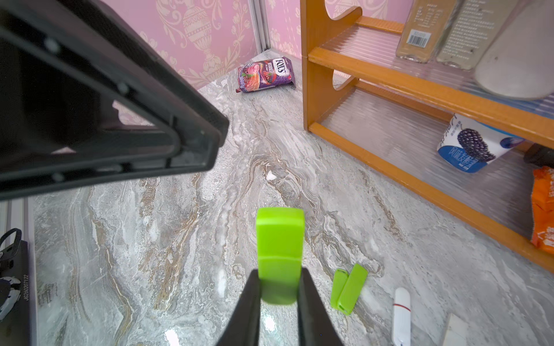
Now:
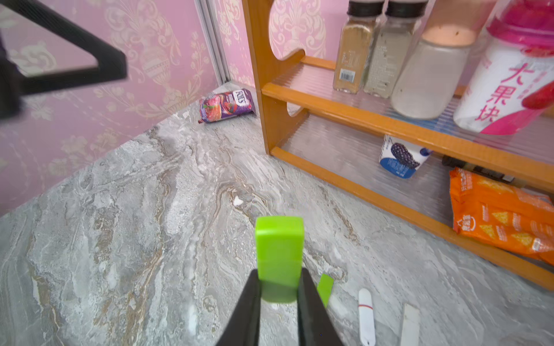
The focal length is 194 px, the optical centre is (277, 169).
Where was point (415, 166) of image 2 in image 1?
[488, 160]
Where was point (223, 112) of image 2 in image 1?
[262, 82]
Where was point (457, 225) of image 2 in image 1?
[537, 237]
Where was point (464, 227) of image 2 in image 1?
[547, 242]
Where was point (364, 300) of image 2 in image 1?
[401, 299]
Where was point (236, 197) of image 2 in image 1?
[270, 172]
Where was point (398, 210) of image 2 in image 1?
[456, 209]
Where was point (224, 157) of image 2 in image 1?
[259, 129]
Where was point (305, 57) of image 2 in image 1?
[361, 17]
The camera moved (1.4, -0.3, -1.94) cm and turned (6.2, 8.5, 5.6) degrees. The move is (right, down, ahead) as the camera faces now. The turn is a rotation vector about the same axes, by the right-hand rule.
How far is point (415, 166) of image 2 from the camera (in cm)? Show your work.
Same point in image 1: (488, 160)
Lens distortion: small
Corrected for the turn = (488, 160) rotated by (-6.2, -8.5, -5.6) degrees = (432, 164)
Disparity in x = 432 - 415 = 17 px
Pixels from centre = 432 - 277 = 155 px
Depth = (focal length * move right - pixels from centre * move ahead) / disparity = (194 * 1.4 - 155 * (-1.94)) / 17 = (271.6 - (-300.7)) / 17 = 572.3 / 17 = 33.7 cm
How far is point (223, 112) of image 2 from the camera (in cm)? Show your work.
Same point in image 1: (262, 82)
Lens distortion: small
Corrected for the turn = (262, 82) rotated by (-6.2, -8.5, -5.6) degrees = (226, 108)
Disparity in y = 108 - 112 = -4 px, too small to triangulate
Estimated depth ~ 53.2 cm
